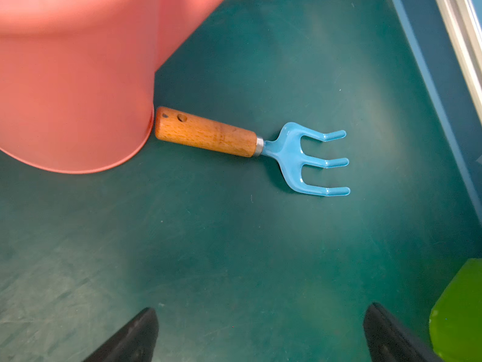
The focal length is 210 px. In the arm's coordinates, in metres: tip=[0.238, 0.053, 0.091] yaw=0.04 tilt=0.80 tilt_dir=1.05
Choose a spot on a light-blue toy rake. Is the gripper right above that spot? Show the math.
Light-blue toy rake: at (180, 128)
Spot straight below the gripper: (207, 280)
Error right in the picture: about -0.031 m
Error up in the picture: about 0.103 m
Picture right, in the arm's axes = (cos(yaw), sin(yaw)) = (cos(0.04), sin(0.04)) = (0.999, 0.040)
Picture up, in the arm's axes = (-sin(yaw), cos(yaw)) = (-0.040, 0.999)
Move = error right * picture right + error up * picture up = -0.031 * (0.999, 0.040) + 0.103 * (-0.040, 0.999) = (-0.035, 0.102) m
New position = tip + move = (0.238, 0.053) + (-0.035, 0.102) = (0.203, 0.155) m
Distance to move = sqrt((-0.035)^2 + 0.102^2) = 0.108 m
Lined up (within 0.02 m)? 0.108 >= 0.02, so no
